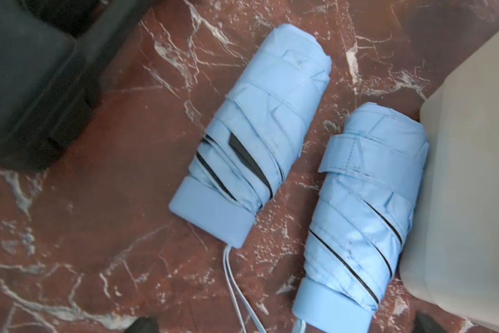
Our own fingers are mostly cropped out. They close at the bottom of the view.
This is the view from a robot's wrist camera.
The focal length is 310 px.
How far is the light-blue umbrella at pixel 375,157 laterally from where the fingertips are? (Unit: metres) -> Maybe 0.068 metres right.
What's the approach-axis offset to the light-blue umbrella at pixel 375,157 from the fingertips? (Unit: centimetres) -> 13.6 centimetres from the fingertips.
